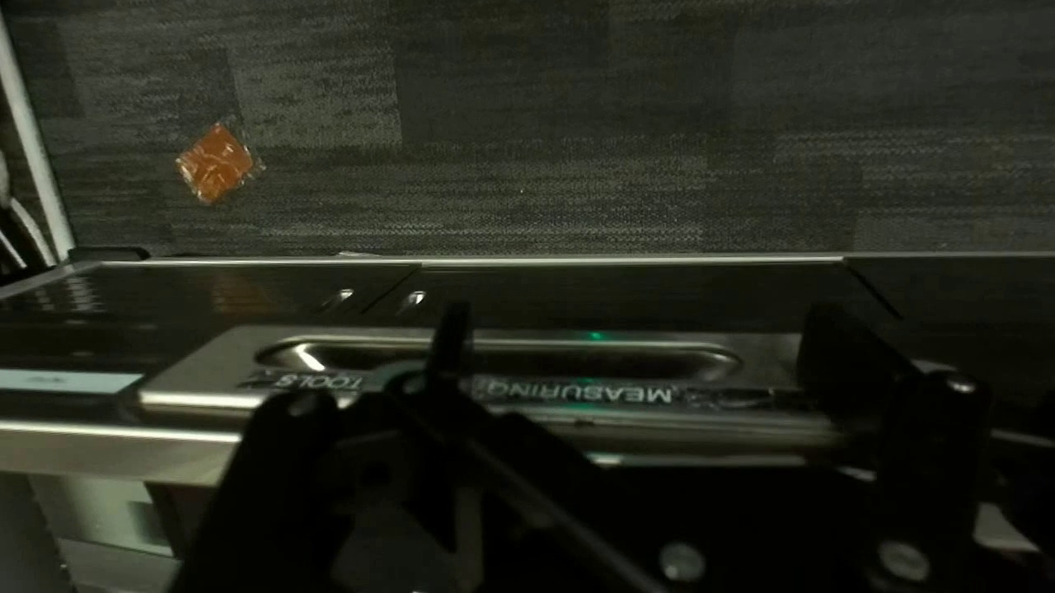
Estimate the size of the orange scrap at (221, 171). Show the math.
True size ≈ 10.7 cm
Endpoints: (196, 142), (236, 188)
Size in pixels = sqrt((236 - 196)^2 + (188 - 142)^2) = 61 px
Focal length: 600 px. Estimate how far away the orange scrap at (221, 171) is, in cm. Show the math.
Distance from the camera = focal length * true size / size in pixels = 600 * 10.7 / 61 = 105.2 cm
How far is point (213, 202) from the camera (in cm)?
113.5
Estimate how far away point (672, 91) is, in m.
0.93
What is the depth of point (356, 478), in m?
0.11
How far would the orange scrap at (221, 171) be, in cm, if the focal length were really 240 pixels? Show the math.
Distance from the camera = focal length * true size / size in pixels = 240 * 10.7 / 61 = 42.1 cm
